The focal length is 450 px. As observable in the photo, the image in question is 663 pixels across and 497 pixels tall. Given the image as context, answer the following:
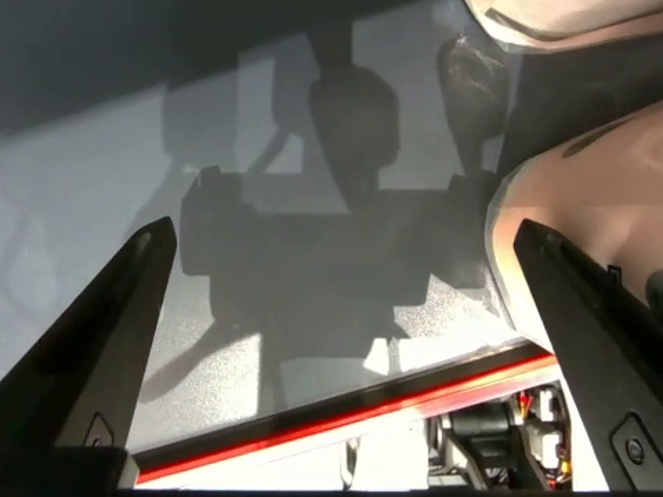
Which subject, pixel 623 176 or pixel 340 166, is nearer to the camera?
pixel 623 176

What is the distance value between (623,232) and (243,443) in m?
0.14

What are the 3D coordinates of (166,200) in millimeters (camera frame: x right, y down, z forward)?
(-61, -18, 167)

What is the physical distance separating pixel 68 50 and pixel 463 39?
5.69 inches

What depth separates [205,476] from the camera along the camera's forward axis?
17.0 centimetres

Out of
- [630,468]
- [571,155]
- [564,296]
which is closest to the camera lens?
[630,468]

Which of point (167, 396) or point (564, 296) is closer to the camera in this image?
point (564, 296)

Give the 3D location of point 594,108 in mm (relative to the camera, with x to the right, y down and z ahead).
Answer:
(98, -52, 174)

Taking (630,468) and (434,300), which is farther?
(434,300)

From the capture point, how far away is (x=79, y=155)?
165 mm

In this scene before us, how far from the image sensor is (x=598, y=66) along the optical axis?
172mm

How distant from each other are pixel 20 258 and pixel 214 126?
8.8 centimetres

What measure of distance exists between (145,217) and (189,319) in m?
0.04

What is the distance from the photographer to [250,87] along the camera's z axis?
167 mm

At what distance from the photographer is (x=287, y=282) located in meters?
0.17

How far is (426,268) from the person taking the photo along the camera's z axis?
17.2 centimetres

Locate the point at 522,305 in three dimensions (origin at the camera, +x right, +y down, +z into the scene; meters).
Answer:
(0.064, 0.019, 0.155)

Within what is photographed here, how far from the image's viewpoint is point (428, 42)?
169 mm

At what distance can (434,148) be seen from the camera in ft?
0.56

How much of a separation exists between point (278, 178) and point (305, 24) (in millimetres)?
57

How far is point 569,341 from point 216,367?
119mm

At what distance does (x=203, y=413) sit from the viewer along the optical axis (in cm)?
16.9

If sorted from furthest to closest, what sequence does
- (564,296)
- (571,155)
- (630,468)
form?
1. (571,155)
2. (564,296)
3. (630,468)
